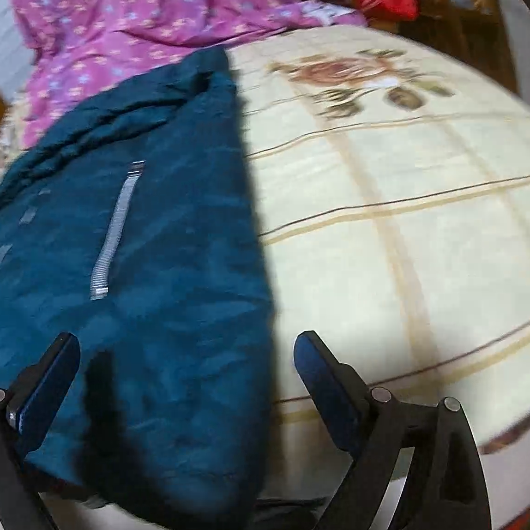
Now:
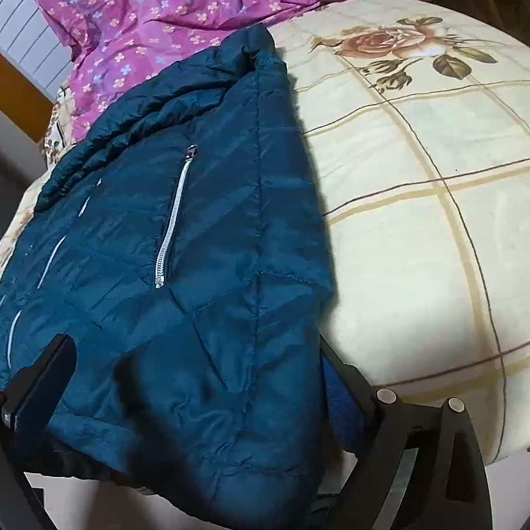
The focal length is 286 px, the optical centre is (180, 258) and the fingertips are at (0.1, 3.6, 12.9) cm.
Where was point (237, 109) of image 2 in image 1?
[185, 128]
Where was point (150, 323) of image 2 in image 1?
[89, 333]
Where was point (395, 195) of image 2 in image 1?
[334, 217]
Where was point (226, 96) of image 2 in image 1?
[176, 114]
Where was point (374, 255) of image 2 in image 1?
[310, 273]
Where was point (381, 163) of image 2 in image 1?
[323, 187]
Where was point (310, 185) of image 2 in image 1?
[247, 206]
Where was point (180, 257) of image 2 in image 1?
[119, 270]
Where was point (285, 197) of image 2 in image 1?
[224, 216]
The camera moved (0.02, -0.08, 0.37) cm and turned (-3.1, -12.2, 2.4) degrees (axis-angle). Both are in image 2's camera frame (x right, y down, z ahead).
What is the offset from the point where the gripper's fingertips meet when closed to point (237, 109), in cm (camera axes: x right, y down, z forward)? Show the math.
Match in image 1: (185, 128)
Lens distortion: too large to triangulate
Depth by eye ~ 23.6 cm
Right of the camera ~ 5.2 cm
Down from the camera ~ -13.8 cm
Offset = (right, down, depth) - fingertips = (5.2, -13.8, 23.6) - (0.1, 3.6, 12.9) = (5.1, -17.4, 10.7) cm
If I closed now, would that point be between the fingertips? no
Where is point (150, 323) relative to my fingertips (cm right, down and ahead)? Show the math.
Match in image 1: (89, 333)
Lens distortion: small
Corrected for the turn = (89, 333) rotated by (3.1, 12.2, -2.4) degrees = (156, 316)
Shift in y = 316 - 323 = -7 px, too small to triangulate
Depth by eye ~ 13.9 cm
Right of the camera = (x - centre x) * depth / focal length = (150 - 180) * 13.9 / 286 = -1.5 cm
Down from the camera = (y - centre y) * depth / focal length = (323 - 258) * 13.9 / 286 = 3.2 cm
Offset = (right, down, depth) - fingertips = (-1.5, 3.2, 13.9) - (0.1, 3.6, 12.9) = (-1.6, -0.4, 1.0) cm
If I closed now, would that point be between the fingertips? maybe
